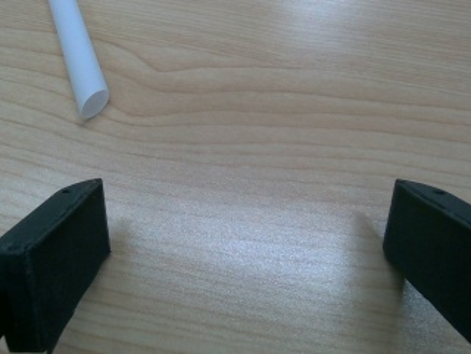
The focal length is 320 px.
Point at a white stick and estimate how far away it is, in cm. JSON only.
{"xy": [89, 84], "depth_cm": 11.8}
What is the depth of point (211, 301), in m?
0.093
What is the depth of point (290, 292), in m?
0.094
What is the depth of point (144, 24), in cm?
14.9
